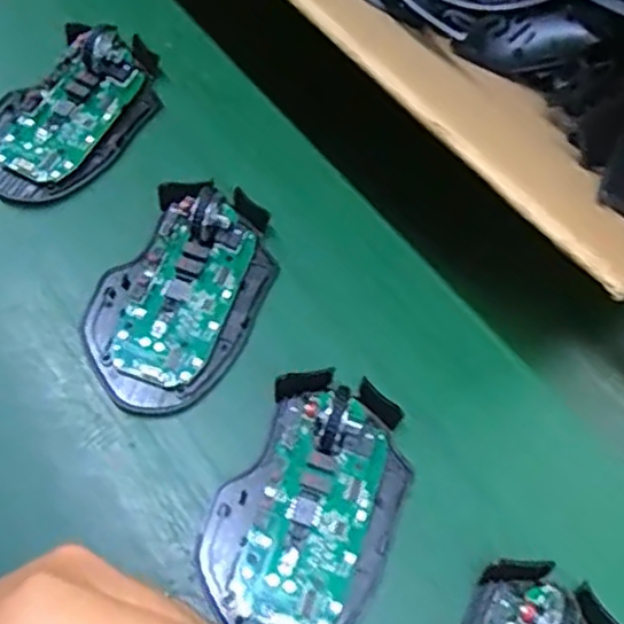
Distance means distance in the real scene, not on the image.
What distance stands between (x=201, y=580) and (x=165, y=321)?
11.2cm

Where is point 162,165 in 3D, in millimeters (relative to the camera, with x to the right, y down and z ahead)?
(-81, -79, 397)

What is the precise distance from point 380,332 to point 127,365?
0.119m

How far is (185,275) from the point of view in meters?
0.355

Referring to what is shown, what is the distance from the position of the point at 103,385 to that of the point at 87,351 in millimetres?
19

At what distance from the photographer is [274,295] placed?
1.201 ft

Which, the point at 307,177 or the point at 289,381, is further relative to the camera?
the point at 307,177

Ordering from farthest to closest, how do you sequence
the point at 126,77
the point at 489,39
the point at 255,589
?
the point at 126,77, the point at 489,39, the point at 255,589

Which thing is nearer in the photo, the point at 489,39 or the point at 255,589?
the point at 255,589

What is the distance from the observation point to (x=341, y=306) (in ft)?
1.204

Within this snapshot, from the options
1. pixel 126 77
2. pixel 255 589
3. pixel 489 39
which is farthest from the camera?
pixel 126 77

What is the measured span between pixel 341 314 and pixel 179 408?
8.8cm

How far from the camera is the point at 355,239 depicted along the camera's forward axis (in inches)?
15.23

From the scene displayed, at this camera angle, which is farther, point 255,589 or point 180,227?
point 180,227

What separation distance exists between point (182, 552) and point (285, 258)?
5.67 inches

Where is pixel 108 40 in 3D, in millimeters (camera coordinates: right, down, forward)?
(-111, -147, 393)

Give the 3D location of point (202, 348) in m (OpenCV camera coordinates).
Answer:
(-0.051, 0.017, 0.348)

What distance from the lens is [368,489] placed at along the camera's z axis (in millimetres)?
327

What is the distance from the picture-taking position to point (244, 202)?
14.72 inches

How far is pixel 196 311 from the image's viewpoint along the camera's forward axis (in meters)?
0.352

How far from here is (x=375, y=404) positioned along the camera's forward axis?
1.110 feet

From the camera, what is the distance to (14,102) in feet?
1.292

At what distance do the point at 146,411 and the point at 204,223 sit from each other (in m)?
0.091
